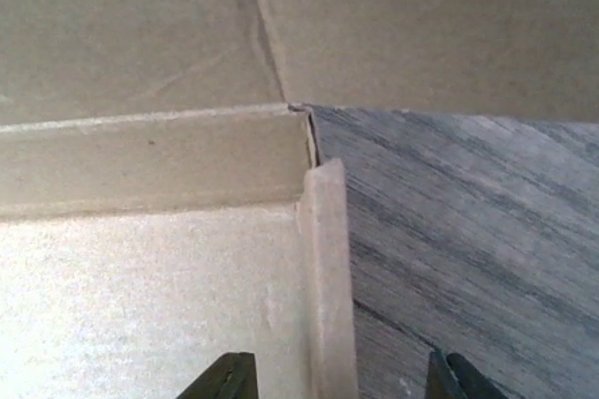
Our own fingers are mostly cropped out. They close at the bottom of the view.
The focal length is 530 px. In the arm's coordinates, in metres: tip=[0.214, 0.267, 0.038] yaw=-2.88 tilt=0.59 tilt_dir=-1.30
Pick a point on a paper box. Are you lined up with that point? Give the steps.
Paper box: pixel (124, 212)
Where the gripper would land: (341, 361)
Error right in the image ≈ -0.052 m
Error up in the image ≈ 0.035 m
Image right, in the arm's axes = (cos(yaw), sin(yaw)) = (cos(-2.88), sin(-2.88)) = (-0.966, -0.259)
Image up, in the arm's axes = (-sin(yaw), cos(yaw)) = (0.259, -0.966)
Move = error right × image right + error up × image up = -0.052 × (-0.966, -0.259) + 0.035 × (0.259, -0.966) = (0.059, -0.020) m
Goal = tip + move = (0.214, 0.267) + (0.059, -0.020) = (0.273, 0.247) m
Length of the move = √(0.059² + (-0.020)²) = 0.062 m
Lined up (within 0.02 m)? 0.062 ≥ 0.02, so no
